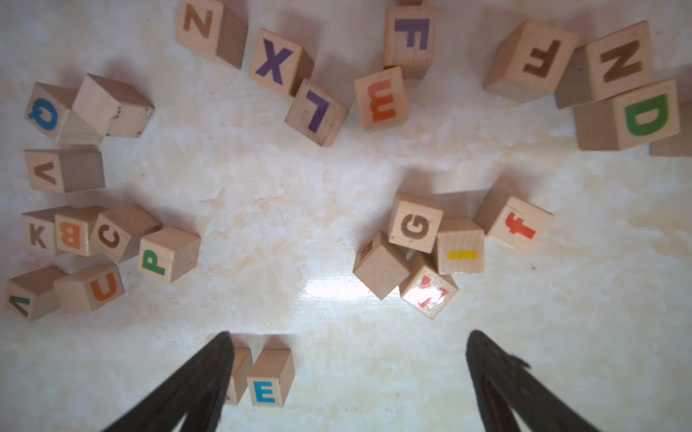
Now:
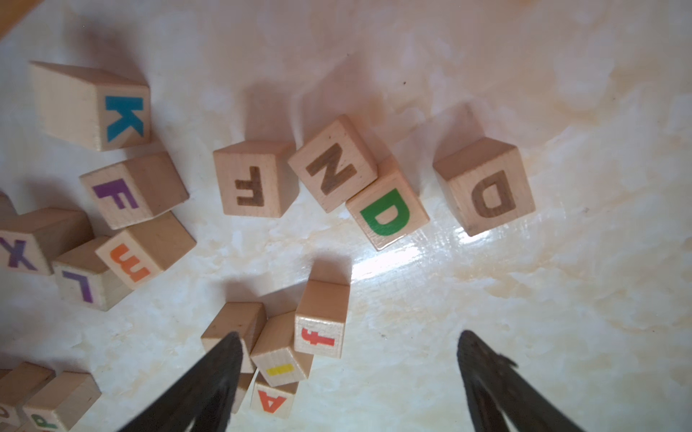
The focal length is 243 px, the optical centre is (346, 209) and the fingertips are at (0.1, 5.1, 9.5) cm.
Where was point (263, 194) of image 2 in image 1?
[550, 68]
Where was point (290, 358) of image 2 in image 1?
[480, 243]
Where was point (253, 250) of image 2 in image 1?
[453, 144]
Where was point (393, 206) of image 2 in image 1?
[656, 109]
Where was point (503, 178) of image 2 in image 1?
out of view
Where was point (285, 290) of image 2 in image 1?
[463, 194]
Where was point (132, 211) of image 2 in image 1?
[417, 51]
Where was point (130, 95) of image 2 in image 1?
out of view
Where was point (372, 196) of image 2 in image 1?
[641, 95]
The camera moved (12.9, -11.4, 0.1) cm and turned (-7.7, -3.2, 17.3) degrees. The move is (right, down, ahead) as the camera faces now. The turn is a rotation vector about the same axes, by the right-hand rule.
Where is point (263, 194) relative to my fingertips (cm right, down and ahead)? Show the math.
Match in image 1: (550, 68)
Lens distortion: small
Without the rotation = (550, 68) rotated by (7.7, 3.2, -17.3) degrees = (534, -57)
Parallax in x = 534 - 263 = 271 px
Pixels from centre = 534 - 346 = 188 px
Depth = (focal length * move right - pixels from centre * move ahead) / parallax = (243 * 12.9 - 188 * 0.1) / 271 = (3134.7 - 18.8) / 271 = 3115.9 / 271 = 11.5 cm
Right of the camera = (x - centre x) * depth / focal length = (263 - 346) * 11.5 / 243 = -3.9 cm
Down from the camera = (y - centre y) * depth / focal length = (194 - 209) * 11.5 / 243 = -0.7 cm
Offset = (right, down, depth) - fingertips = (-3.9, -0.7, 11.5) - (0.1, 5.1, 9.5) = (-4.0, -5.8, 2.0) cm
Between the fingers? no
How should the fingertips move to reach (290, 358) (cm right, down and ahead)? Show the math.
Match in image 1: (480, 243)
Lens distortion: small
Without the rotation = (480, 243) rotated by (7.7, 3.2, -17.3) degrees = (498, 166)
Parallax in x = 498 - 290 = 208 px
Pixels from centre = 498 - 346 = 152 px
Depth = (focal length * move right - pixels from centre * move ahead) / parallax = (243 * 12.9 - 152 * 0.1) / 208 = (3134.7 - 15.2) / 208 = 3119.5 / 208 = 15.0 cm
Right of the camera ~ -3.5 cm
Down from the camera ~ 8.6 cm
Offset = (right, down, depth) - fingertips = (-3.5, 8.6, 15.0) - (0.1, 5.1, 9.5) = (-3.6, 3.5, 5.5) cm
Between the fingers? no
